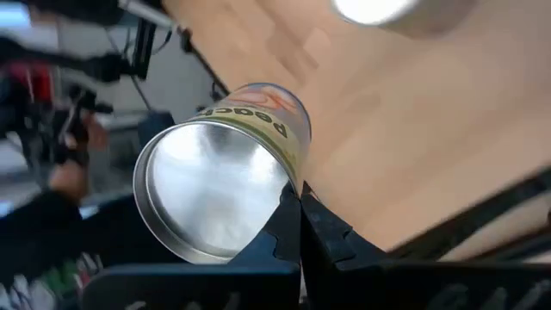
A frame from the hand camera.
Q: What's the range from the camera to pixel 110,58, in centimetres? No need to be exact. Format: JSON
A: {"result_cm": 85}
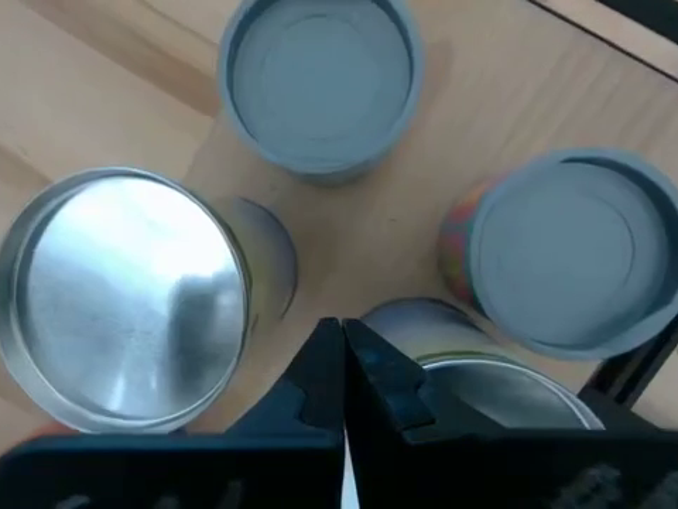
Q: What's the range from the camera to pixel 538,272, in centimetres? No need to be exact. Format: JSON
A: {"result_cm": 15}
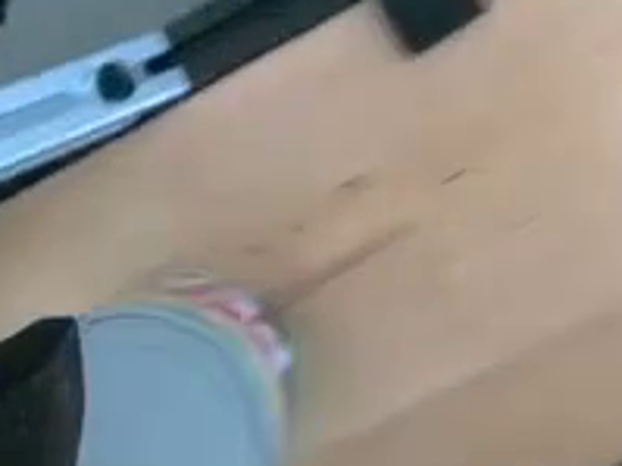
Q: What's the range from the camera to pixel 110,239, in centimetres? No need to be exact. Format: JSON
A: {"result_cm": 29}
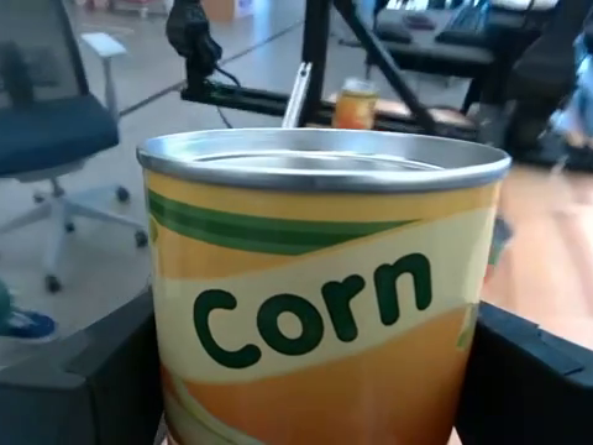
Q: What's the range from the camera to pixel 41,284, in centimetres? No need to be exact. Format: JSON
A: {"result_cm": 147}
